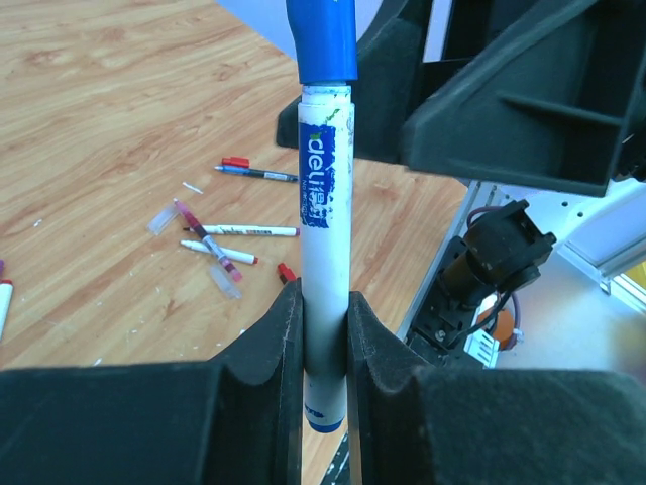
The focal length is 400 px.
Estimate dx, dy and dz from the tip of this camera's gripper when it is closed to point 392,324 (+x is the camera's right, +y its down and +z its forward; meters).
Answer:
(0.075, 0.074, 0.317)

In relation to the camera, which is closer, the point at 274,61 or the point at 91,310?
the point at 91,310

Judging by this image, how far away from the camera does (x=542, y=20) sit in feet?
0.344

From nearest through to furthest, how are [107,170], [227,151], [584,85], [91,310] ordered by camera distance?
1. [584,85]
2. [91,310]
3. [107,170]
4. [227,151]

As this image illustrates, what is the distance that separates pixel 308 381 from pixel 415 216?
1.647ft

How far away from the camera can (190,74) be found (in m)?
0.583

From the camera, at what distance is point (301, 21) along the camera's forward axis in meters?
0.089

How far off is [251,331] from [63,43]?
605mm

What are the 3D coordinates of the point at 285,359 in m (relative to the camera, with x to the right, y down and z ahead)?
(-0.009, 0.024, 0.083)

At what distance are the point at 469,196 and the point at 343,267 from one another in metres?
0.641

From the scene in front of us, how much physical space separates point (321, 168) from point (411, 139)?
0.075 feet

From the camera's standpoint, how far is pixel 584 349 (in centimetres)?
58.4

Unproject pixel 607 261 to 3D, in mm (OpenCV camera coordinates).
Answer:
(505, 27, 708)

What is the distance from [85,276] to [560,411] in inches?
15.99

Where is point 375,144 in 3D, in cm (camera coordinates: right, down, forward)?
(2.1, -4.5, 17.6)

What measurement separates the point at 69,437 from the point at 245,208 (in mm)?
459

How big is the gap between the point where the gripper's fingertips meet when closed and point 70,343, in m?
0.281

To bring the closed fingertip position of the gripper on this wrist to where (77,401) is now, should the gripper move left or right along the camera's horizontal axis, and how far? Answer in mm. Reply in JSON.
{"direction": "left", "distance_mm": 20}

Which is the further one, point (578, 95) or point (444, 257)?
point (444, 257)

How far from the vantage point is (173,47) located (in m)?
0.604

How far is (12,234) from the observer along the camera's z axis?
0.353m

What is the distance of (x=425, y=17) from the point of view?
0.175 metres

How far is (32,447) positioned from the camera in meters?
0.030

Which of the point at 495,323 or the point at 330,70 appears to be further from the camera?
the point at 495,323

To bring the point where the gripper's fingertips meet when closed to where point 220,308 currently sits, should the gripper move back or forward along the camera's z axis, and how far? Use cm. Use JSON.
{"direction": "forward", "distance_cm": 24.3}

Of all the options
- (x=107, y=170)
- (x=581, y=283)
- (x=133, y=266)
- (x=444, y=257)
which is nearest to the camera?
(x=133, y=266)

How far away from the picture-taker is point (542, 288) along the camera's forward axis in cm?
62.9
